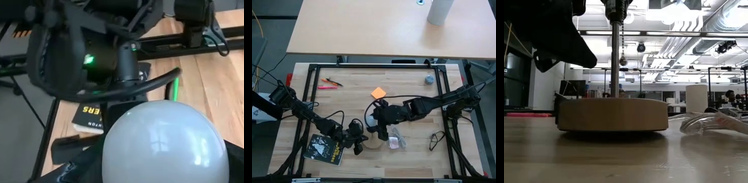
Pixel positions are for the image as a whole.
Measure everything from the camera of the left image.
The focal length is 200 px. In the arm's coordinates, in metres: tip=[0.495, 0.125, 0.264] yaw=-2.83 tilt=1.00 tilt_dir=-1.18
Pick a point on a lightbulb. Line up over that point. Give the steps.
Lightbulb: at (164, 156)
Where the gripper would land: (162, 144)
Offset right in the picture: about 0.001 m
Offset up in the picture: about -0.019 m
Picture right, in the arm's axes = (cos(yaw), sin(yaw)) = (cos(-2.83), sin(-2.83)) = (-0.952, -0.307)
Picture up, in the arm's axes = (-sin(yaw), cos(yaw)) = (0.307, -0.952)
Move = offset right * picture right + offset up * picture up = 0.001 * (-0.952, -0.307) + (-0.019) * (0.307, -0.952) = (-0.007, 0.018) m
New position = tip + move = (0.495, 0.125) + (-0.007, 0.018) = (0.488, 0.143) m
Distance to move = sqrt((-0.007)^2 + 0.018^2) = 0.019 m
Lined up already (within 0.02 m)? 0.019 < 0.02, so yes
